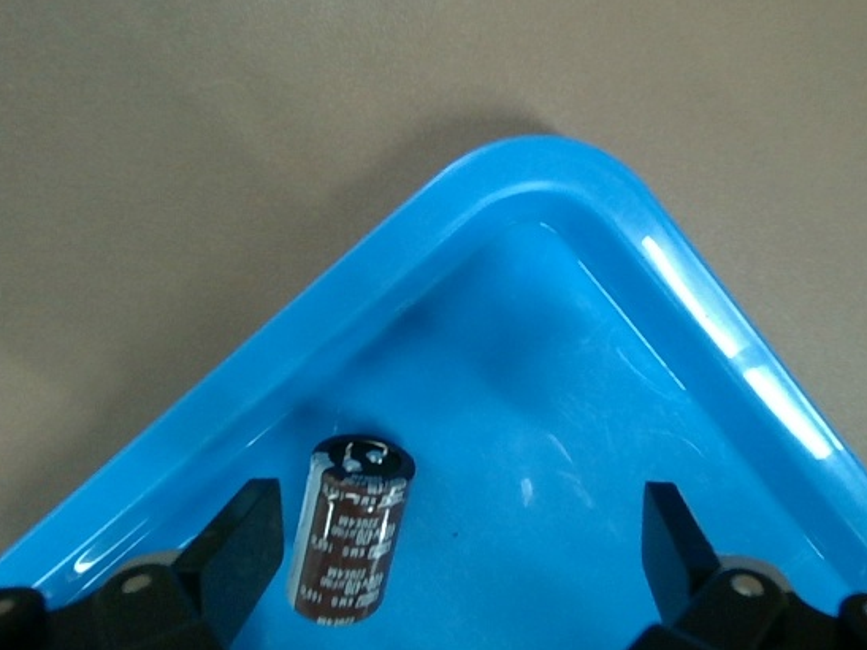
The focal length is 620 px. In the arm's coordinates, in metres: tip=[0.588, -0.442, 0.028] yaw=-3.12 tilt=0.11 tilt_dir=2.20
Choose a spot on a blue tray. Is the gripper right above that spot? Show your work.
Blue tray: at (512, 173)
Spot straight below the gripper: (462, 461)
Error right in the image ≈ 0.015 m
Error up in the image ≈ 0.090 m
Image right, in the arm's axes = (cos(yaw), sin(yaw)) = (cos(-3.12), sin(-3.12)) = (-1.000, -0.022)
Image up, in the arm's axes = (-sin(yaw), cos(yaw)) = (0.022, -1.000)
Move = error right · image right + error up · image up = 0.015 · (-1.000, -0.022) + 0.090 · (0.022, -1.000) = (-0.013, -0.090) m
Target = tip + move = (0.588, -0.442) + (-0.013, -0.090) = (0.575, -0.532) m
Distance to move = √((-0.013)² + (-0.090)²) = 0.091 m
Lined up (within 0.02 m)? 0.091 ≥ 0.02, so no
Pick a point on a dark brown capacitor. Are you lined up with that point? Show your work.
Dark brown capacitor: at (351, 530)
Spot straight below the gripper: (462, 461)
Error right in the image ≈ -0.031 m
Error up in the image ≈ -0.005 m
Image right, in the arm's axes = (cos(yaw), sin(yaw)) = (cos(-3.12), sin(-3.12)) = (-1.000, -0.022)
Image up, in the arm's axes = (-sin(yaw), cos(yaw)) = (0.022, -1.000)
Move = error right · image right + error up · image up = -0.031 · (-1.000, -0.022) + (-0.005) · (0.022, -1.000) = (0.031, 0.006) m
Target = tip + move = (0.588, -0.442) + (0.031, 0.006) = (0.619, -0.436) m
Distance to move = √(0.031² + 0.006²) = 0.032 m
Lined up (within 0.02 m)? 0.032 ≥ 0.02, so no
